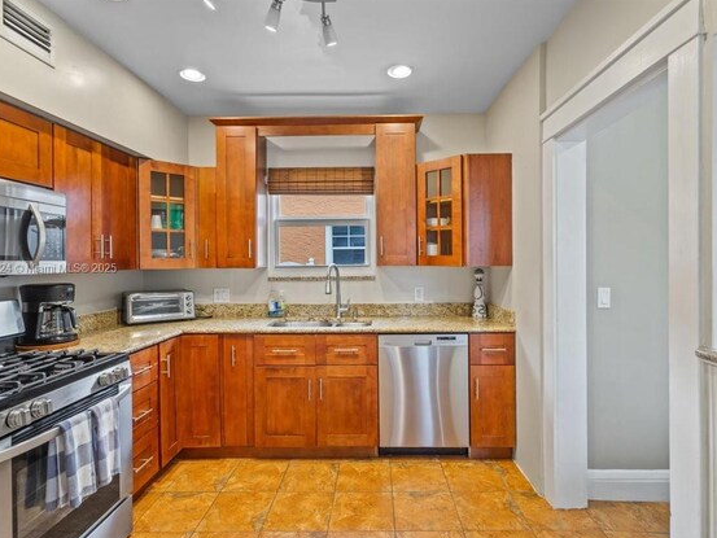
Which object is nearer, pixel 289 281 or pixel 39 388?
pixel 39 388

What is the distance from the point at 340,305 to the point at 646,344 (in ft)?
7.13

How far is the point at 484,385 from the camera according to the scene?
9.44 feet

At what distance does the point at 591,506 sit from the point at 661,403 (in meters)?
0.71

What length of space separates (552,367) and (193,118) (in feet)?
11.2

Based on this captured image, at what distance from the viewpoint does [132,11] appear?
213 centimetres

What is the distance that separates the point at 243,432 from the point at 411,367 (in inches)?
50.2

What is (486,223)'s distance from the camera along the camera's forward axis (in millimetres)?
2991

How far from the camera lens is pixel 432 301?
141 inches

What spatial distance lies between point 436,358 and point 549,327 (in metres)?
0.83

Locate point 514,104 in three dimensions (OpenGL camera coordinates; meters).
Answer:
(1.08, 1.14, -2.85)

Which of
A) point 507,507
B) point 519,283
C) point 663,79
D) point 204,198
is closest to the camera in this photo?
point 663,79

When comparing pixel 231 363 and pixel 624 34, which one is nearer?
pixel 624 34

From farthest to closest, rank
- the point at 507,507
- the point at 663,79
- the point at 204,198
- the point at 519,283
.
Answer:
the point at 204,198 → the point at 519,283 → the point at 507,507 → the point at 663,79

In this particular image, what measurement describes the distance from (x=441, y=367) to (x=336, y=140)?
6.69 feet

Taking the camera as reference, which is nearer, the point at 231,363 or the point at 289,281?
the point at 231,363

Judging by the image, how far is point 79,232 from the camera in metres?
2.44

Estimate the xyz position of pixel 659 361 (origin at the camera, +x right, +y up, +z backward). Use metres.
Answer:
(1.73, -0.53, -2.35)

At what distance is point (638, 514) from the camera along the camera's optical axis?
2255 millimetres

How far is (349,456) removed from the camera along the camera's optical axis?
2.98m

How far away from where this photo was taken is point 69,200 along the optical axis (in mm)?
2349

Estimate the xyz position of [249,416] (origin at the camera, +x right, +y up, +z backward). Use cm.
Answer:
(-77, -105, -296)

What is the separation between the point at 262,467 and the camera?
2.87m
